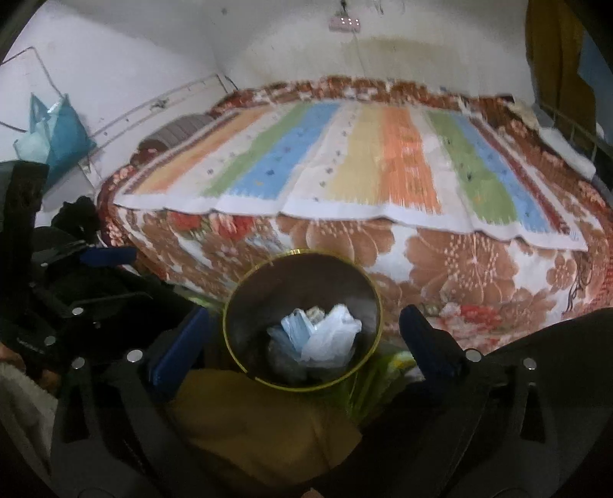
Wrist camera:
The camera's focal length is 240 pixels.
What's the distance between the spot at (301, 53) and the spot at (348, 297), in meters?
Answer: 1.447 meters
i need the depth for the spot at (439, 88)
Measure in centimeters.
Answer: 95.3 centimeters
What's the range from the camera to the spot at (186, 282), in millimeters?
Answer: 764 millimeters
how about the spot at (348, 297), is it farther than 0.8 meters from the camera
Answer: No
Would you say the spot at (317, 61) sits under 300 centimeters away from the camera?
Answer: Yes
